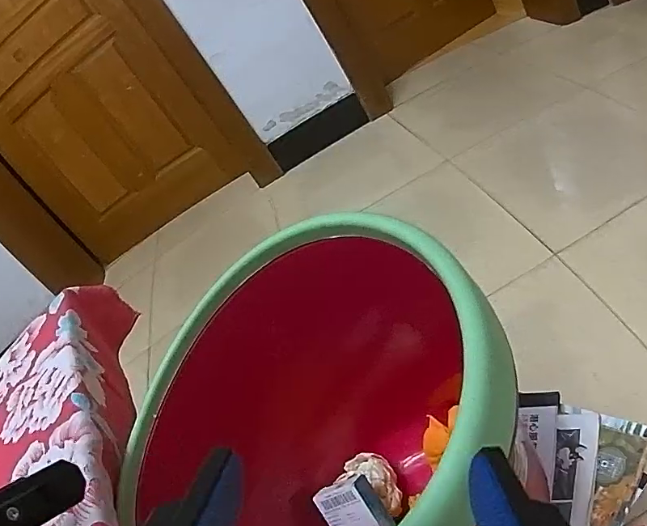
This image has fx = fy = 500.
Can you tell how far pixel <609, 256> is from the camera? -> Around 32.4 inches.
depth of pixel <465, 229> -> The depth is 42.5 inches.
Depth comparison between pixel <124, 258> and pixel <285, 214>: which is farther? -> That would be pixel <124, 258>.
30 inches — is pixel <262, 254> closer than that to the camera? Answer yes or no. -> Yes
Distance of pixel <252, 383> relative to pixel <285, 214>? -> 46.8 inches
